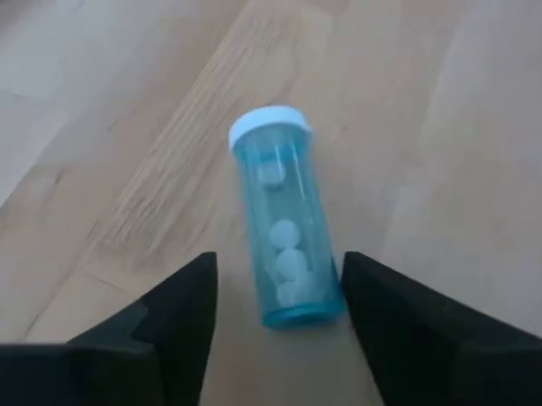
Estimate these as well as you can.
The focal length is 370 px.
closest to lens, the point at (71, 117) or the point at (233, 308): the point at (233, 308)
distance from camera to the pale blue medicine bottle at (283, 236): 9.7 centimeters
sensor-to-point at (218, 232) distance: 11.5 centimeters
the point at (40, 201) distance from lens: 13.0 centimeters
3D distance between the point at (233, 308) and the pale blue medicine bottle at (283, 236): 2.7 centimeters
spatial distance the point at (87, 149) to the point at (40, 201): 2.6 centimeters
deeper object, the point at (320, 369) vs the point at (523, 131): the point at (523, 131)
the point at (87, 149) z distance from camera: 13.8 centimeters
